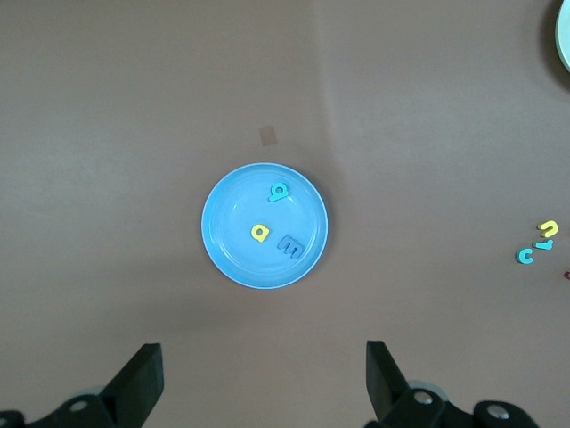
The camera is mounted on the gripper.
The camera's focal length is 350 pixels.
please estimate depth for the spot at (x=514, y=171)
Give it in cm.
54.6

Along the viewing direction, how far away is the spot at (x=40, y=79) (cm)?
54.8

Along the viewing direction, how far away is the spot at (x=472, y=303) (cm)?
56.6

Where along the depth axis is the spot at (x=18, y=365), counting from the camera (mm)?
591

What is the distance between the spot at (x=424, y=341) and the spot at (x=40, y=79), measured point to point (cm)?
75.8

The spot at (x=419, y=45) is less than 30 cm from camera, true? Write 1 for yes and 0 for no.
0

